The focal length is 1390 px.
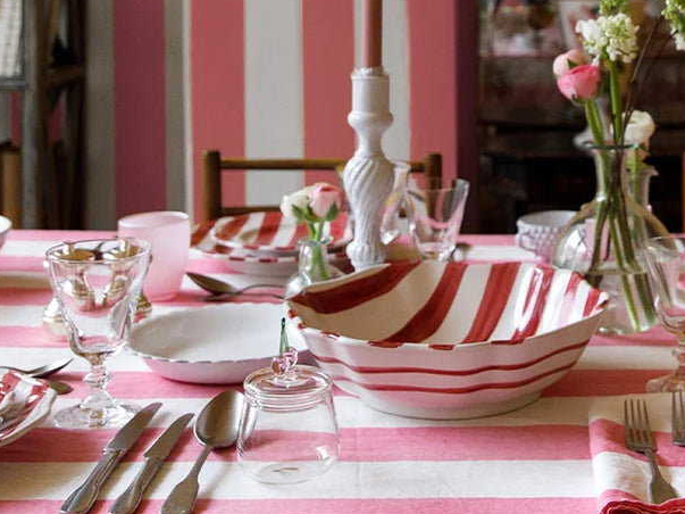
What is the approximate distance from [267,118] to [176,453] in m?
1.93

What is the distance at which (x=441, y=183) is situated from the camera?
176 cm

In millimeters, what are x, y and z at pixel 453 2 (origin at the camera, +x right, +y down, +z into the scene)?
(240, -547, 2961)

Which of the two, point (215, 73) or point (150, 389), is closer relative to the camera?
point (150, 389)

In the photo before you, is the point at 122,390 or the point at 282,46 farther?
the point at 282,46

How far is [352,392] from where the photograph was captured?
1.29 metres

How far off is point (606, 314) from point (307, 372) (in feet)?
1.40

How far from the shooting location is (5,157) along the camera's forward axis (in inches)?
127

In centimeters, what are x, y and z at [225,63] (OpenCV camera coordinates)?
(-26, -42, 303)

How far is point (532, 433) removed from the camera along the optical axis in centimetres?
119

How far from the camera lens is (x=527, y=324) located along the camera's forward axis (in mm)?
1360

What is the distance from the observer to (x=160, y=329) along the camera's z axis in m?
1.45

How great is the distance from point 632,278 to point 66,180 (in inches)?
84.0

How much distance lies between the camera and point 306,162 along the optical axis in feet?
7.66

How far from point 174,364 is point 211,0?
5.94 feet

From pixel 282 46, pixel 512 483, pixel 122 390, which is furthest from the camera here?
pixel 282 46

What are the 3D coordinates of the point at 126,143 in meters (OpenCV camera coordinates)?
(-0.53, -0.28, 3.46)

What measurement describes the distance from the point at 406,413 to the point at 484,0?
8.04ft

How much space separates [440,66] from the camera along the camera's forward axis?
117 inches

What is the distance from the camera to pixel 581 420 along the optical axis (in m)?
1.22

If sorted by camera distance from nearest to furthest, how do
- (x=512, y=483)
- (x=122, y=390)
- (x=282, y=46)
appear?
(x=512, y=483), (x=122, y=390), (x=282, y=46)

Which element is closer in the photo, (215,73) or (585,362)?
(585,362)

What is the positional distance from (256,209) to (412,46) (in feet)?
2.96
